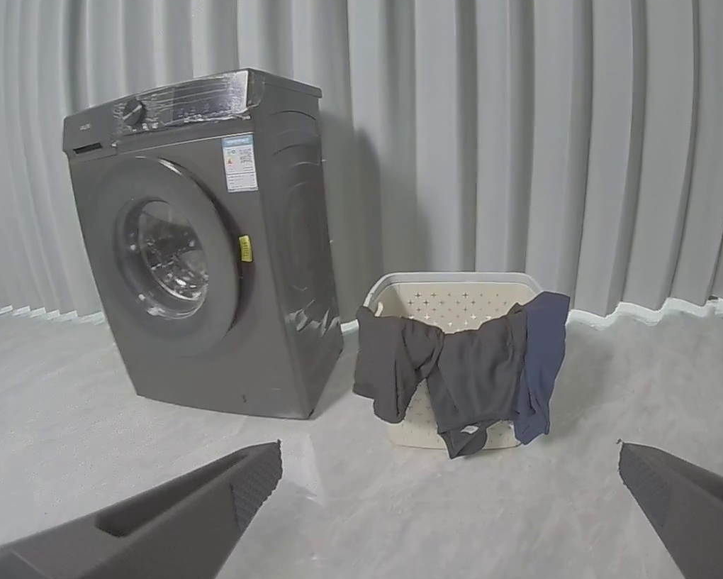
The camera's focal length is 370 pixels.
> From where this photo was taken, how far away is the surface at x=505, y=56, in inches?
37.3 inches or so.
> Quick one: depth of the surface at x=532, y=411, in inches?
I'd estimate 25.1 inches.
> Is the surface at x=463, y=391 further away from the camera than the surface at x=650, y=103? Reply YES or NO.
NO
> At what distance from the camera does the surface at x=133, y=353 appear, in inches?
I'd estimate 40.4 inches.
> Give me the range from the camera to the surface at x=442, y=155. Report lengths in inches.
The depth is 44.5 inches.
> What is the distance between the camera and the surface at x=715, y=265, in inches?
I'd estimate 40.3 inches.
